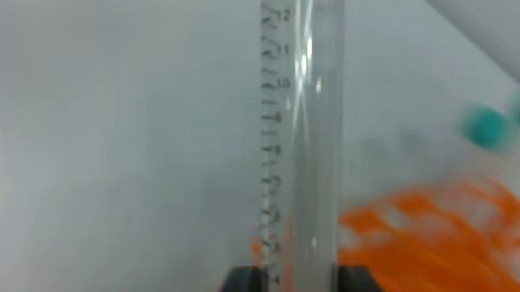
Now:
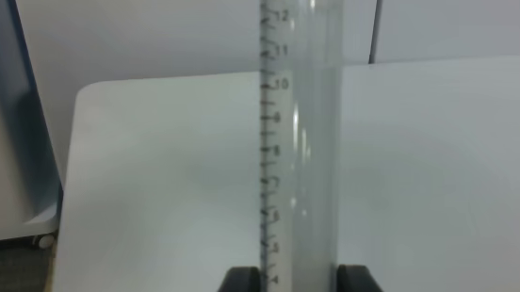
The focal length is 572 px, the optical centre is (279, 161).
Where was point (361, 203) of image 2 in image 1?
[84, 58]
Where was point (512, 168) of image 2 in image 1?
[249, 14]
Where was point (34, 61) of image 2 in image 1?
out of view
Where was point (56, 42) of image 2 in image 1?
out of view
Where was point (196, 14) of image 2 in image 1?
out of view
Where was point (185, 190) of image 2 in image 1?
out of view
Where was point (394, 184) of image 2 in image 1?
[123, 35]
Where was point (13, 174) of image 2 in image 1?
out of view
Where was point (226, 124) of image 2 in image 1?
out of view
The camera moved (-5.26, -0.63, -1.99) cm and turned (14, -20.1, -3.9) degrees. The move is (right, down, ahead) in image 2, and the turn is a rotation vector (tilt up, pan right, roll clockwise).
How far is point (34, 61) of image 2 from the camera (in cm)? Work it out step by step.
In image 1: out of view, so can't triangulate
Depth by eye ≈ 62.7 cm
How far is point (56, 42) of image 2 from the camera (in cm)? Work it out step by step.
In image 1: out of view, so can't triangulate
Depth by eye ≈ 61.7 cm
